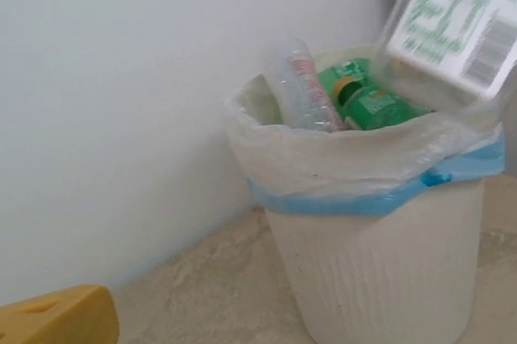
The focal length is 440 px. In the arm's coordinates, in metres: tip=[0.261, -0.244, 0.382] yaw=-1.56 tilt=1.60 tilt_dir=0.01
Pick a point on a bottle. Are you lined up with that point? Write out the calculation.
Bottle: at (288, 62)
Spot straight below the gripper: below the image
Gap right in the image ≈ -0.043 m
Gap up in the image ≈ 0.346 m
Image right, in the arm's axes = (cos(yaw), sin(yaw)) = (cos(-1.56), sin(-1.56)) = (0.011, -1.000)
Image up, in the arm's axes = (-sin(yaw), cos(yaw)) = (1.000, 0.011)
Move = gap right · image right + gap up · image up = -0.043 · (0.011, -1.000) + 0.346 · (1.000, 0.011) = (0.346, 0.047) m
Target = tip + move = (0.261, -0.244) + (0.346, 0.047) = (0.607, -0.197) m
Length of the move = √(0.346² + 0.047²) = 0.349 m
Lined up (within 0.02 m)? 0.349 ≥ 0.02, so no
